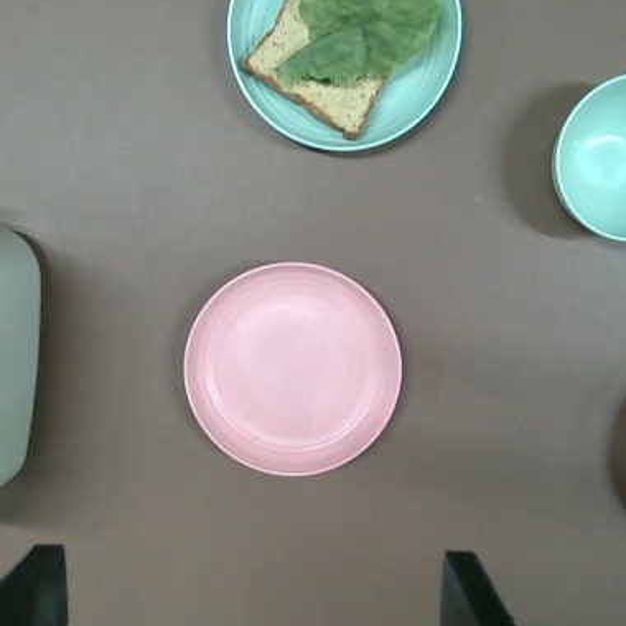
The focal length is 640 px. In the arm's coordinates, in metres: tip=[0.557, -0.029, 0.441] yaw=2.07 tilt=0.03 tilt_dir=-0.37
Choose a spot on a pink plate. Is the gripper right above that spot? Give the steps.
Pink plate: at (292, 358)
Going straight down, the gripper lands at: (296, 359)
Gap right in the image ≈ -0.004 m
Gap up in the image ≈ 0.001 m
Image right, in the arm's axes = (cos(yaw), sin(yaw)) = (cos(2.07), sin(2.07)) = (-0.479, 0.878)
Image up, in the arm's axes = (-sin(yaw), cos(yaw)) = (-0.878, -0.479)
Move = gap right × image right + gap up × image up = -0.004 × (-0.479, 0.878) + 0.001 × (-0.878, -0.479) = (0.001, -0.004) m
New position = tip + move = (0.557, -0.029) + (0.001, -0.004) = (0.558, -0.033) m
Length of the move = √(0.001² + (-0.004)²) = 0.004 m
Lined up (within 0.02 m)? 0.004 < 0.02, so yes
